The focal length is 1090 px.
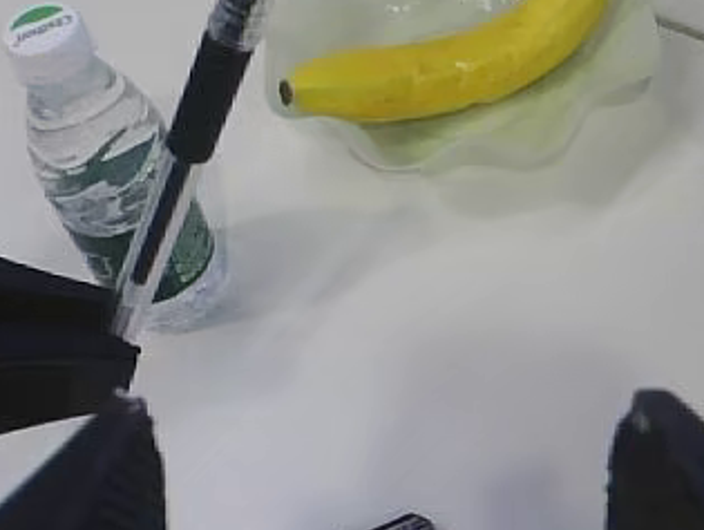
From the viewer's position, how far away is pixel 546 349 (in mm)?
512

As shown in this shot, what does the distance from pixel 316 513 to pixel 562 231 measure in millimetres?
186

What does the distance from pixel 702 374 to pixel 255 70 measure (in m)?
0.320

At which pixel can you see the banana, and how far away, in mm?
(452,45), 591 mm

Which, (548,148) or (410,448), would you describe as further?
(548,148)

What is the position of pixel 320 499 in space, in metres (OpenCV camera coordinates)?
(-0.013, 0.102, 0.487)

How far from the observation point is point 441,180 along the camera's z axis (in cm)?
58.4

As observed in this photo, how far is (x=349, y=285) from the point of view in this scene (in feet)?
1.818

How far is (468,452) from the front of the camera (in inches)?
19.24

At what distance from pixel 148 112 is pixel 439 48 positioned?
181 millimetres

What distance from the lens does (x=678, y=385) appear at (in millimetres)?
490

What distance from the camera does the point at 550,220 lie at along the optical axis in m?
0.556

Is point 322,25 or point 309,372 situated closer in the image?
point 309,372

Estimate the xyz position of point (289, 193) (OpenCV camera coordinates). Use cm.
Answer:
(-3.4, -3.9, 59.7)

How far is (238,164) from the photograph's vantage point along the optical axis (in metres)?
0.616

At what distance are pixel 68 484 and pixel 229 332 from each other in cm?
45.3

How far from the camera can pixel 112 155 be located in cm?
46.7

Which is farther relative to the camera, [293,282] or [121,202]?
[293,282]
